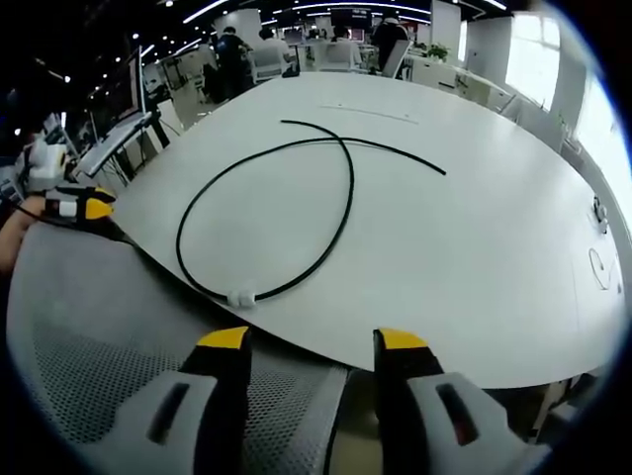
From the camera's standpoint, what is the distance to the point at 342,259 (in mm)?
248

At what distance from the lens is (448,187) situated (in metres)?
0.309

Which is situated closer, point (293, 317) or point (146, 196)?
point (293, 317)

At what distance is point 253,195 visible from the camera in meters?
0.326

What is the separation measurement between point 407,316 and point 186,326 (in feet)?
0.861

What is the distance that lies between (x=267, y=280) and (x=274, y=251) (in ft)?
0.131

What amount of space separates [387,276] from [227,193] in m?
0.286

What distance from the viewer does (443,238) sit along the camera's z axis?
25.2 centimetres

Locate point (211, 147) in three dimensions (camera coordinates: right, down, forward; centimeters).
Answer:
(-26.7, -22.9, 45.0)

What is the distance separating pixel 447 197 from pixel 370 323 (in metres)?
0.245

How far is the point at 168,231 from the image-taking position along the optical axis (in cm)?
30.0

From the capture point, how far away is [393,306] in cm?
21.0

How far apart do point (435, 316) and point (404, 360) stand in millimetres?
163

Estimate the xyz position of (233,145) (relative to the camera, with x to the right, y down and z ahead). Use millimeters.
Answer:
(-195, -218, 436)

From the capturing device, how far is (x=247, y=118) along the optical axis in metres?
0.537

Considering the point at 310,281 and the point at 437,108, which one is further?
the point at 437,108

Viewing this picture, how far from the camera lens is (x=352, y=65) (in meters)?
1.777

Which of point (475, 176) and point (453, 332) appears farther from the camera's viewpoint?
point (475, 176)

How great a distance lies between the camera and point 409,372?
6.3 cm

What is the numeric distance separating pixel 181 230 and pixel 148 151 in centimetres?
205.0

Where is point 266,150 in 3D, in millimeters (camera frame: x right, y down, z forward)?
(-102, -180, 399)

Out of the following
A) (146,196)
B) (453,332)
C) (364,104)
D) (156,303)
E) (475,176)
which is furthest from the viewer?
(364,104)

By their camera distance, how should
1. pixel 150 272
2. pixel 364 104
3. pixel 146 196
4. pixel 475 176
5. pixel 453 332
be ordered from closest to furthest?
pixel 453 332 < pixel 150 272 < pixel 475 176 < pixel 146 196 < pixel 364 104
